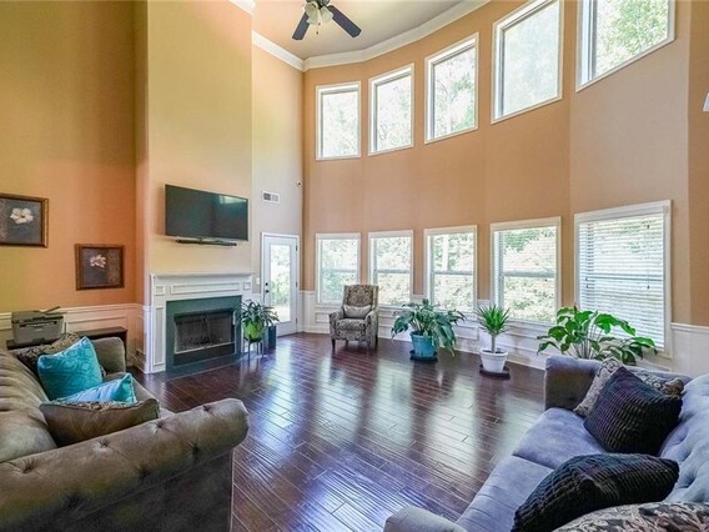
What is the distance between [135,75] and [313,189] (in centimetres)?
359

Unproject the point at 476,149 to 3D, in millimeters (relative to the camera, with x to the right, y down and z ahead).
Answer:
(2018, -1940, 5653)

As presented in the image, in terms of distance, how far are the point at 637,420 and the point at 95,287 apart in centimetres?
572

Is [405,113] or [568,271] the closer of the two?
[568,271]

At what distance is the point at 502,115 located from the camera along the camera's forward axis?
5360 millimetres

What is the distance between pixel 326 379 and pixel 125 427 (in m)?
3.11

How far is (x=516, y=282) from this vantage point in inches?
205

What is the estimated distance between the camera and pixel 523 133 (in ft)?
16.6

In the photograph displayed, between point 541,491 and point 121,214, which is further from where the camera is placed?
point 121,214

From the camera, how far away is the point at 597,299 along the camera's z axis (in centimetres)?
427

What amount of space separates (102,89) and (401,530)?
6048 mm

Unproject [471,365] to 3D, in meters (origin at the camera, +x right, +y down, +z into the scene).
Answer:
(1.72, 1.47, 5.02)

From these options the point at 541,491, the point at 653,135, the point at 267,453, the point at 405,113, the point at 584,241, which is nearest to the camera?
the point at 541,491

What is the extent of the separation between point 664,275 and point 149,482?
4.71 m

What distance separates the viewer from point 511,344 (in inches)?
205

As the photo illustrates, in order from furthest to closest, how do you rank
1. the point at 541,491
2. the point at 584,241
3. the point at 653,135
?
the point at 584,241 → the point at 653,135 → the point at 541,491

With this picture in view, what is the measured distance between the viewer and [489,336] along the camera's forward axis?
5.42 meters

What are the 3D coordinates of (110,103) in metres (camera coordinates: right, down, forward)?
(-3.42, -2.28, 4.70)

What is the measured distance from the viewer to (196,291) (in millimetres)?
4965

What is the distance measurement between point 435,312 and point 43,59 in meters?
6.22

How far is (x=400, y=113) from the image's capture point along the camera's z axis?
6812 mm

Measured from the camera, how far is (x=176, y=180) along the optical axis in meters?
4.84

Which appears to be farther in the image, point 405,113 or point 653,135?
point 405,113
